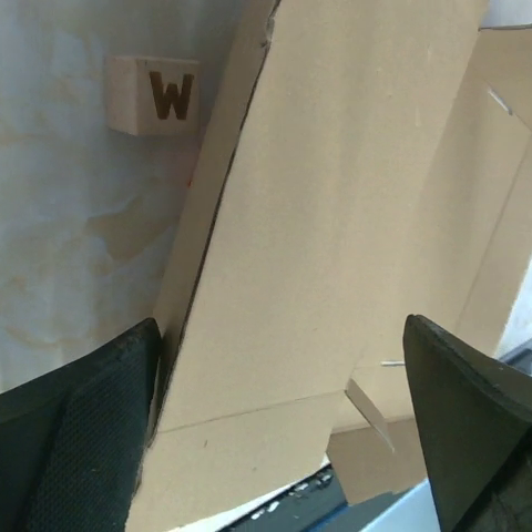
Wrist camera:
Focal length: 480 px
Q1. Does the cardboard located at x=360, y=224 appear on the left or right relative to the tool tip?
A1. Right.

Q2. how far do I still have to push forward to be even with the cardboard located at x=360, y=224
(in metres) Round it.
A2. Approx. 0.07 m.

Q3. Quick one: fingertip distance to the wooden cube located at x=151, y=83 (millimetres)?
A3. Approx. 113 mm.

